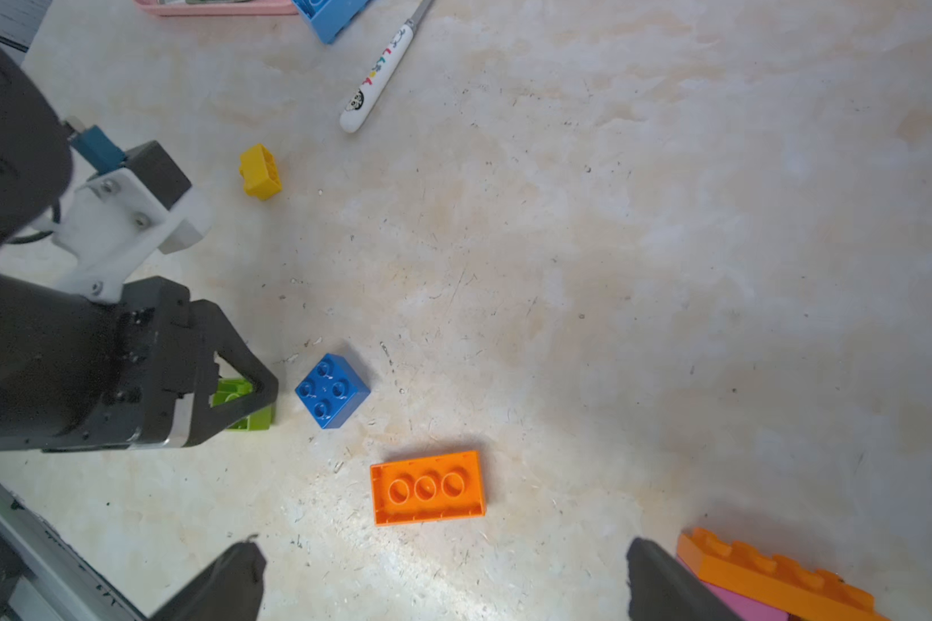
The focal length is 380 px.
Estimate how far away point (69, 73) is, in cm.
38.0
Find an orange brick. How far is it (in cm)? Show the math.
Position in the image: (427, 488)
Opposite edges: (373, 495), (483, 482)
Span in the image = sqrt((483 - 373)^2 + (495 - 482)^2) = 111 px
Physical span: about 6.4 cm
Depth = focal length * physical span / span in the image = 380 * 6.4 / 111 = 21.9 cm
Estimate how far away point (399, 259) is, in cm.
25.2
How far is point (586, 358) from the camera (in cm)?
21.1
